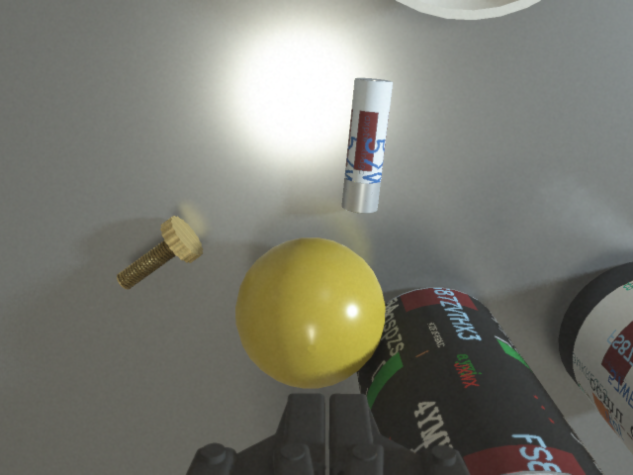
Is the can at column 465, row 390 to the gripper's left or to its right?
Right.

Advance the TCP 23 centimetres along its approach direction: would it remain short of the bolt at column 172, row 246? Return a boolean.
False

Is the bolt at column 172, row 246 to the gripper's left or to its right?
Left.

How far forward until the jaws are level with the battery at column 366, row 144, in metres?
0.101 metres.

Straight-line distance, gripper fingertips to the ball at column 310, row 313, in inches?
2.5 inches.

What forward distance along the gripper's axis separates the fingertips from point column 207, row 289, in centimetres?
11.6 centimetres.

